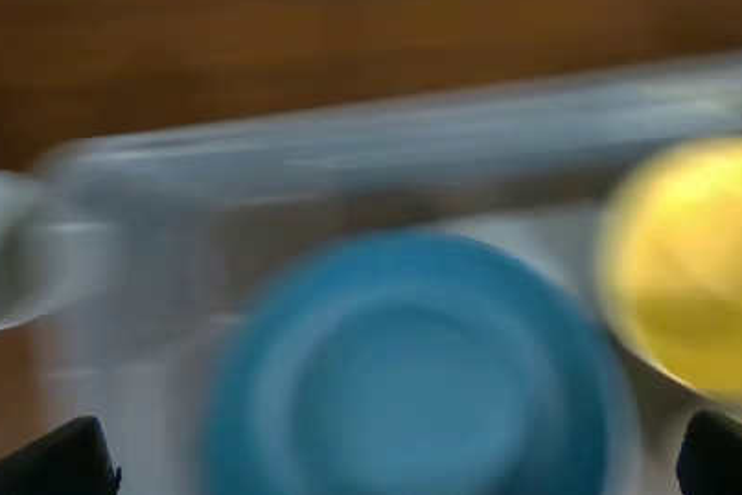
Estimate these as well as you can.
[request] Say someone nudges the yellow bowl at (739, 260) straight toward the middle of the picture. Would it slide left or right?
[reply] left
[request] Ignoring the half of the frame that the yellow bowl at (739, 260) is in, which half remains to look at, left or right?
[reply] left
